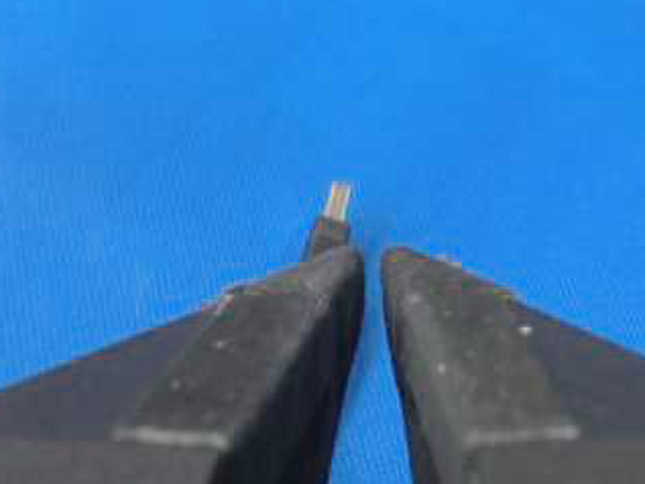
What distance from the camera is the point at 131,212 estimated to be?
276mm

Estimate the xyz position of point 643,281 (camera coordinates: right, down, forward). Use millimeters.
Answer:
(70, 9, 283)

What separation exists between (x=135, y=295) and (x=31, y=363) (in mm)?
24

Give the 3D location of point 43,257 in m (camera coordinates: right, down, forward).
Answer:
(-0.055, 0.003, 0.266)

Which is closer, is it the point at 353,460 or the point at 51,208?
the point at 353,460

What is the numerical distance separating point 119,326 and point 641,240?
4.55 inches

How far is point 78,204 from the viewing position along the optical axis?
27.5 cm

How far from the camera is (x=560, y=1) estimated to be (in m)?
0.336

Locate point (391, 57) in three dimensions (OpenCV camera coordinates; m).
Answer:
(0.016, -0.044, 0.314)

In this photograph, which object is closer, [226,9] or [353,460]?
[353,460]

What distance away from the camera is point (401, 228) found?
0.283 meters

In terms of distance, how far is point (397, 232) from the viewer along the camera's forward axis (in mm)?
282

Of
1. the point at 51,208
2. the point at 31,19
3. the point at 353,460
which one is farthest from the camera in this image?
the point at 31,19

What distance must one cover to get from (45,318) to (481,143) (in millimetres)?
106

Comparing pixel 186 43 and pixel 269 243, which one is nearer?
pixel 269 243

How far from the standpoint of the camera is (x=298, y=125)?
0.297 meters

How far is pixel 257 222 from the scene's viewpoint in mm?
279

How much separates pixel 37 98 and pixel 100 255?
1.75 inches

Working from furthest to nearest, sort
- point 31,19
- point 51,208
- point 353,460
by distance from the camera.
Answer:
point 31,19 → point 51,208 → point 353,460

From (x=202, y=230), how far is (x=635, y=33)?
12.9 centimetres

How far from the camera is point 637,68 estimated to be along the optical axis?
1.064ft

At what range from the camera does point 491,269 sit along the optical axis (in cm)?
27.9
